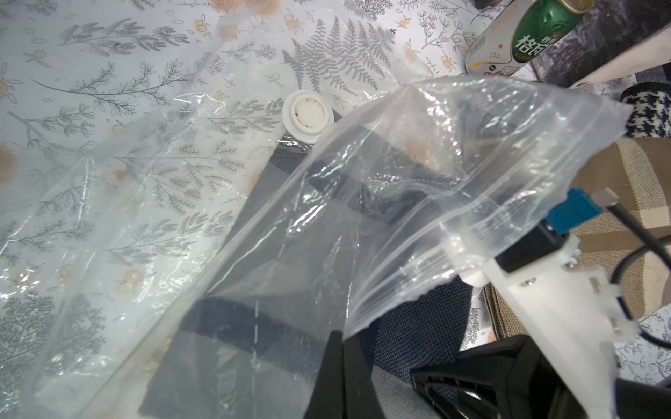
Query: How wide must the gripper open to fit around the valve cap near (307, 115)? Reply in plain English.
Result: About 2.1in across.
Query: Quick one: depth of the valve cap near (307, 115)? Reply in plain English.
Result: Estimated at 10.7in.
